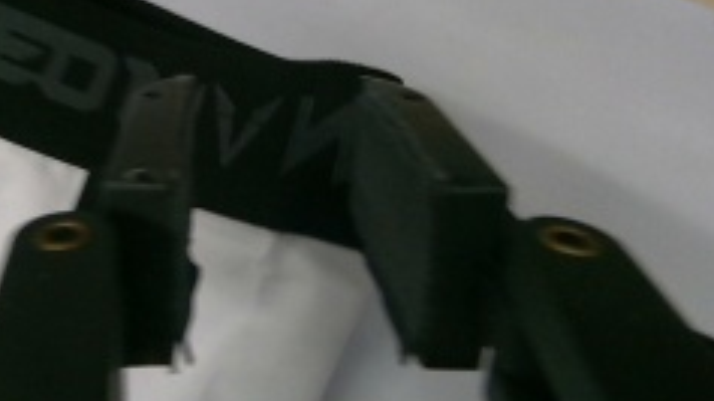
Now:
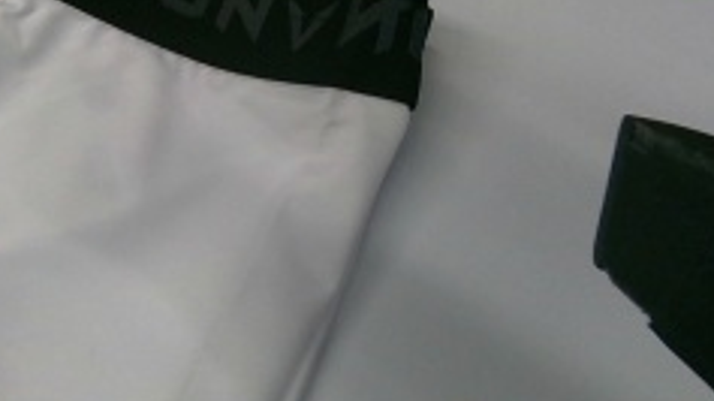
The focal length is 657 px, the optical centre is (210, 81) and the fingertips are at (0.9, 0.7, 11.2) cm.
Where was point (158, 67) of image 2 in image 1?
[42, 183]
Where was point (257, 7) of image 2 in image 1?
[174, 96]
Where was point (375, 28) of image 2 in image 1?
[330, 150]
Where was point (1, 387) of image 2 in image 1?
out of view
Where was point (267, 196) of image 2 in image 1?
[191, 371]
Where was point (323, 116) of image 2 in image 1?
[263, 265]
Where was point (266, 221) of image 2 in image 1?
out of view
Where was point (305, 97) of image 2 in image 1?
[240, 236]
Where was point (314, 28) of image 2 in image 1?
[250, 134]
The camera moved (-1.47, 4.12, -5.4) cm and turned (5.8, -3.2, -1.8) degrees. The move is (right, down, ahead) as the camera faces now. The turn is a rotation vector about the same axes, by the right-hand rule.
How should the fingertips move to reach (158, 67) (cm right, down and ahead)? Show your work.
Match in image 1: (42, 183)
Lens distortion: small
Without the rotation = (42, 183) rotated by (-5.8, 3.2, 1.8) degrees = (73, 246)
Disparity in y = 246 − 67 = 179 px
Pixels from centre = 246 − 81 = 165 px
Depth = (focal length × move down − pixels from centre × move ahead) ÷ disparity = (657 × 4.12 − 165 × (-5.4)) ÷ 179 = (2706.84 − (-891)) ÷ 179 = 3597.84 ÷ 179 = 20.1 cm
Right of the camera = (x − centre x) × depth ÷ focal length = (158 − 210) × 20.1 ÷ 657 = -1.6 cm
Down from the camera = (y − centre y) × depth ÷ focal length = (67 − 81) × 20.1 ÷ 657 = -0.4 cm
Offset = (right, down, depth) − fingertips = (-1.6, -0.4, 20.1) − (0.9, 0.7, 11.2) = (-2.5, -1.1, 8.9) cm
Between the fingers? no
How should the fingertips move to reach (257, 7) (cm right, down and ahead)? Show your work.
Match in image 1: (174, 96)
Lens distortion: small
Without the rotation = (174, 96) rotated by (-5.8, 3.2, 1.8) degrees = (209, 162)
Disparity in y = 162 − 7 = 155 px
Pixels from centre = 162 − 81 = 81 px
Depth = (focal length × move down − pixels from centre × move ahead) ÷ disparity = (657 × 4.12 − 81 × (-5.4)) ÷ 155 = (2706.84 − (-437.4)) ÷ 155 = 3144.24 ÷ 155 = 20.3 cm
Right of the camera = (x − centre x) × depth ÷ focal length = (257 − 210) × 20.3 ÷ 657 = 1.5 cm
Down from the camera = (y − centre y) × depth ÷ focal length = (7 − 81) × 20.3 ÷ 657 = -2.3 cm
Offset = (right, down, depth) − fingertips = (1.5, -2.3, 20.3) − (0.9, 0.7, 11.2) = (0.6, -3.0, 9.1) cm
Between the fingers? no
